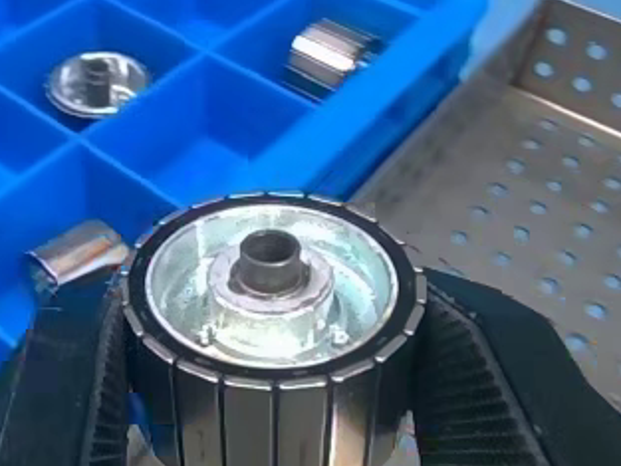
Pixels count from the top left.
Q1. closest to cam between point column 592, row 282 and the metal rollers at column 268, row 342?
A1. The metal rollers at column 268, row 342.

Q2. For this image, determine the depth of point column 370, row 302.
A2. 4 inches.

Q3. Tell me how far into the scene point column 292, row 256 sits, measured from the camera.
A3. 3 inches.

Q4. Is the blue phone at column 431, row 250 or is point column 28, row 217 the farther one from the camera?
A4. No blue phone in view.

